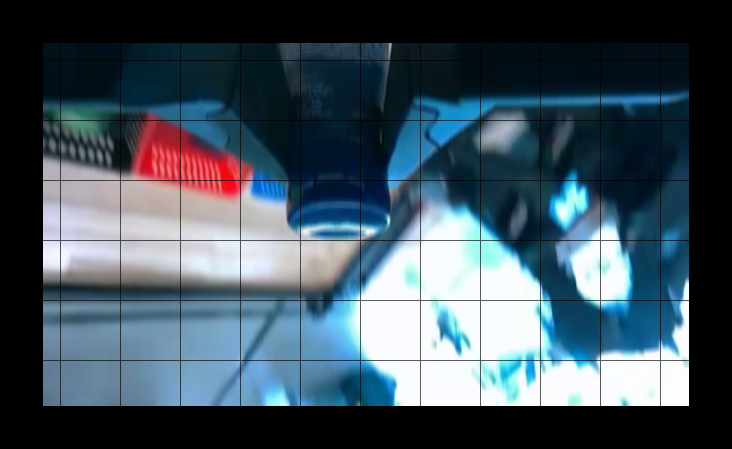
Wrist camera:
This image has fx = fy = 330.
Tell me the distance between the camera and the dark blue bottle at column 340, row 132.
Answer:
around 0.09 m
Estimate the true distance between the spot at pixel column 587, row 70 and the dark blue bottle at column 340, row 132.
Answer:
around 0.06 m
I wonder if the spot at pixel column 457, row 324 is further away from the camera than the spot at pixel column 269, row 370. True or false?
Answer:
true
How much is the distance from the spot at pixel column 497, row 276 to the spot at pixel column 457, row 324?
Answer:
around 0.62 m
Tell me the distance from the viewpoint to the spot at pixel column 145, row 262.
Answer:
around 0.47 m
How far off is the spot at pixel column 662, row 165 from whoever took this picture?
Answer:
around 0.20 m
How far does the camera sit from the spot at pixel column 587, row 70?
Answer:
around 0.03 m
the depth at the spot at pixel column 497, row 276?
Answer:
around 3.35 m
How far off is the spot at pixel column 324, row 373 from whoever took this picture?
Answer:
around 3.01 m
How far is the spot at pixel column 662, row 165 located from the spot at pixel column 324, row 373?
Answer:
around 3.19 m
